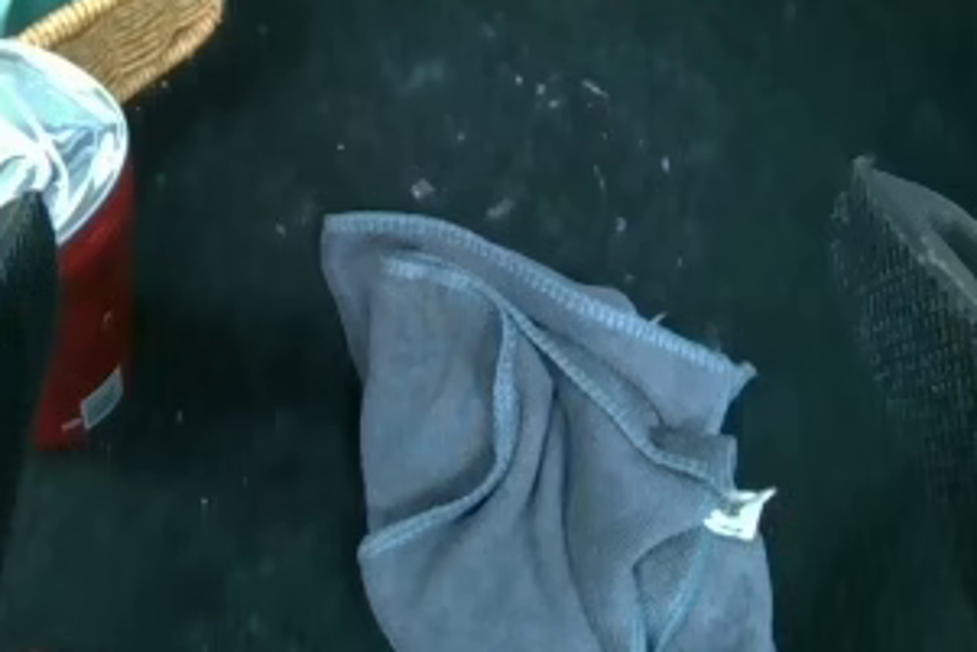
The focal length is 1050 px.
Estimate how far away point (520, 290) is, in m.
0.34
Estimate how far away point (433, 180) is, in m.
0.39
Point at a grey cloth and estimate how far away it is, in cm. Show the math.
Position in the image: (569, 608)
Opposite edges: (368, 527), (743, 494)
Size in pixels = √((743 - 368)² + (527 - 494)²) = 376 px
Actual size ≈ 11.4 cm
Depth = focal length × actual size / size in pixels = 1050 × 11.4 / 376 = 31.8 cm
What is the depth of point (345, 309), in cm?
35.5
